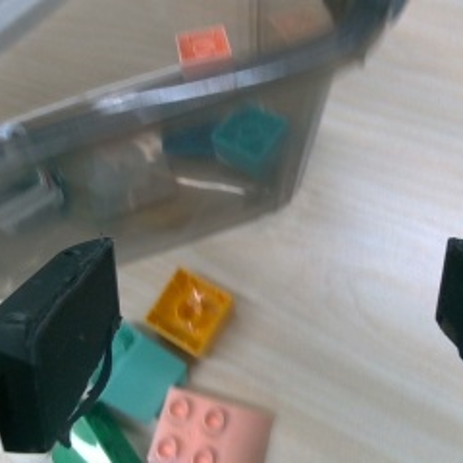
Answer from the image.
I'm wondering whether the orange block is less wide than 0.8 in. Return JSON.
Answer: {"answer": false}
